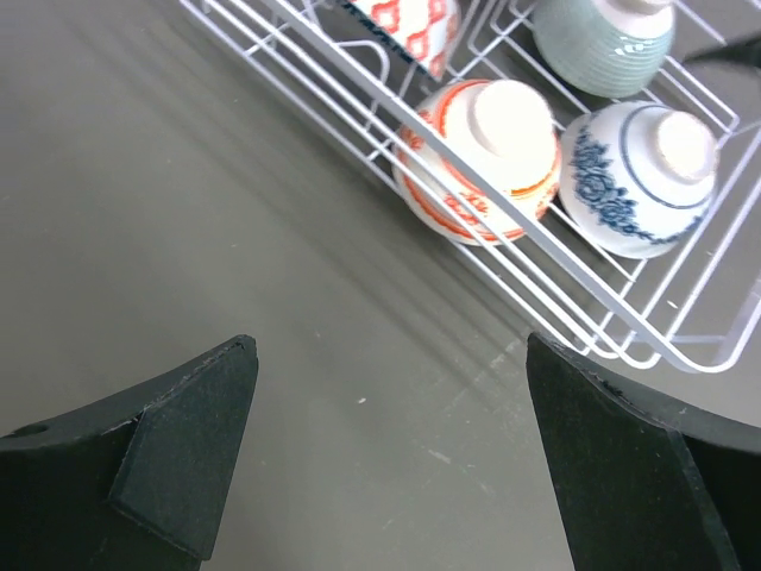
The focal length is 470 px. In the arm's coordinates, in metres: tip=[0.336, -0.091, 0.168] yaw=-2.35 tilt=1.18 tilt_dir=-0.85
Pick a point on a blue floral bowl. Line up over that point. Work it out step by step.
Blue floral bowl: at (637, 173)
Going straight down, the gripper lands at: (352, 388)
Error right in the image ≈ 0.175 m
Error up in the image ≈ 0.131 m
Image right, in the arm's axes = (cos(yaw), sin(yaw)) = (cos(-2.35), sin(-2.35)) = (-0.703, -0.711)
Image up, in the arm's axes = (-sin(yaw), cos(yaw)) = (0.711, -0.703)
Move = error right * image right + error up * image up = 0.175 * (-0.703, -0.711) + 0.131 * (0.711, -0.703) = (-0.030, -0.217) m
Goal = tip + move = (0.336, -0.091) + (-0.030, -0.217) = (0.306, -0.308) m
Distance to move = sqrt((-0.030)^2 + (-0.217)^2) = 0.219 m
Lined up to begin with (within 0.02 m)? 0.219 >= 0.02, so no
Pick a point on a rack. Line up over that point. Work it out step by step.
Rack: at (378, 95)
Going straight down, the gripper lands at: (352, 388)
Error right in the image ≈ 0.002 m
Error up in the image ≈ 0.131 m
Image right, in the arm's axes = (cos(yaw), sin(yaw)) = (cos(-2.35), sin(-2.35)) = (-0.703, -0.711)
Image up, in the arm's axes = (-sin(yaw), cos(yaw)) = (0.711, -0.703)
Move = error right * image right + error up * image up = 0.002 * (-0.703, -0.711) + 0.131 * (0.711, -0.703) = (0.092, -0.094) m
Goal = tip + move = (0.336, -0.091) + (0.092, -0.094) = (0.428, -0.185) m
Distance to move = sqrt(0.092^2 + (-0.094)^2) = 0.132 m
Lined up to begin with (within 0.02 m)? 0.132 >= 0.02, so no
